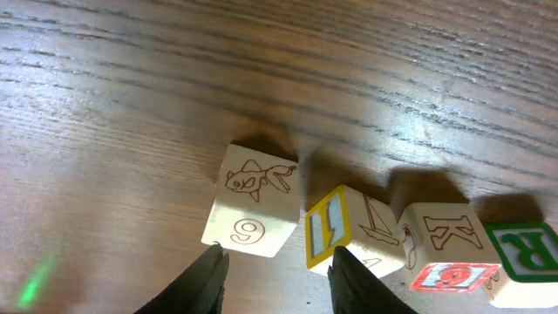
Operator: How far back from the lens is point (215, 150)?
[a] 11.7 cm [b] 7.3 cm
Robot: a
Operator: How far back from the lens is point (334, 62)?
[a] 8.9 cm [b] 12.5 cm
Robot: a
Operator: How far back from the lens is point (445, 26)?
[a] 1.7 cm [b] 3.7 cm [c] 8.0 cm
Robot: c
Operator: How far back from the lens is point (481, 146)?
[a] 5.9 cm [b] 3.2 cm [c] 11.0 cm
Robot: c
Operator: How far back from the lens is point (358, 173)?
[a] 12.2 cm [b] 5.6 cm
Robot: a
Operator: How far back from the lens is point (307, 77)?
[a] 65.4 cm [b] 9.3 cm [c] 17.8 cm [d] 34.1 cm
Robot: b
